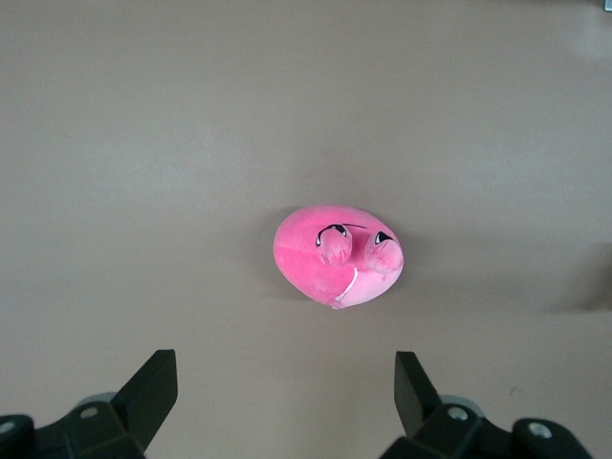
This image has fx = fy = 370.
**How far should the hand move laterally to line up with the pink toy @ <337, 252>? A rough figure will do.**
Right: 4 centimetres.

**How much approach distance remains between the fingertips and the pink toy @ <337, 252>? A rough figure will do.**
27 centimetres.

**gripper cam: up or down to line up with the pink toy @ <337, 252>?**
Up.

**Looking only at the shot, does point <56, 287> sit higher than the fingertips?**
Yes.

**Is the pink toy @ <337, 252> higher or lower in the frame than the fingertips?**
Higher.

